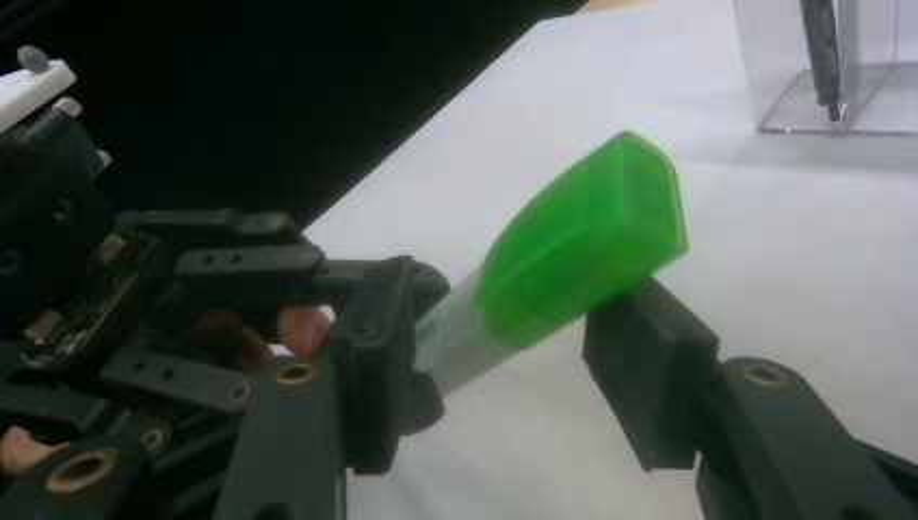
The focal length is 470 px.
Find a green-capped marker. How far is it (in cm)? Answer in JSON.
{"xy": [594, 232], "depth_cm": 6.7}
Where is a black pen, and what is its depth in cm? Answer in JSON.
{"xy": [815, 29], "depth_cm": 20.2}
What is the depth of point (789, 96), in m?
0.232
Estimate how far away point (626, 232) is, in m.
0.065
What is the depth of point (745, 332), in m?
0.186
